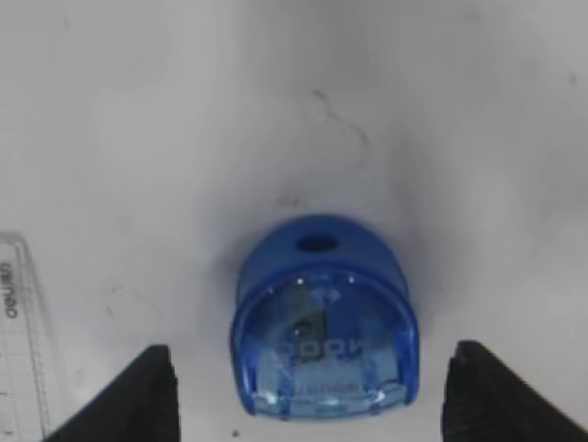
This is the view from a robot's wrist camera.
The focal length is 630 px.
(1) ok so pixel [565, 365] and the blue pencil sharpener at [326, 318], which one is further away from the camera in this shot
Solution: pixel [565, 365]
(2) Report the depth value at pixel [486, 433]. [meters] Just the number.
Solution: 0.094
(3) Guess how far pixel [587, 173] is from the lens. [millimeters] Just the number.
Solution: 120
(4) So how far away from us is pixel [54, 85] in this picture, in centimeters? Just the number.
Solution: 11.4
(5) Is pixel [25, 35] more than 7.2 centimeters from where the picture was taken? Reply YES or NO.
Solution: YES
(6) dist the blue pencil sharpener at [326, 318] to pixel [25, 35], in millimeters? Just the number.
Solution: 71
